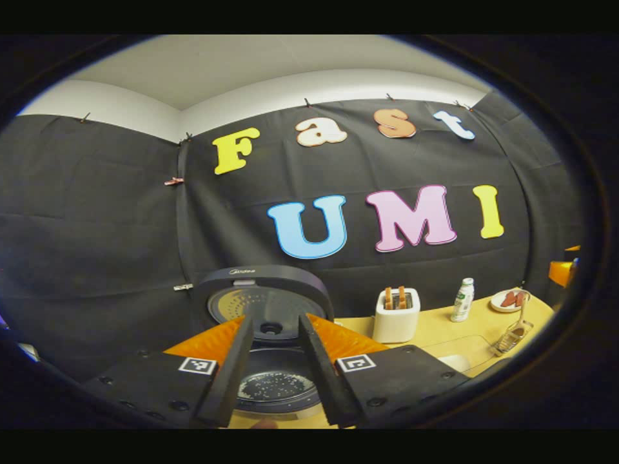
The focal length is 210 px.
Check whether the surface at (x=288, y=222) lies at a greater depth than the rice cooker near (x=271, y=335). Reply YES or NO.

YES.

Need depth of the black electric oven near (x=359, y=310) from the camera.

Not found.

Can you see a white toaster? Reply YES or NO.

YES.

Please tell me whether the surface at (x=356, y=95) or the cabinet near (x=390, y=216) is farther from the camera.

No cabinet visible.

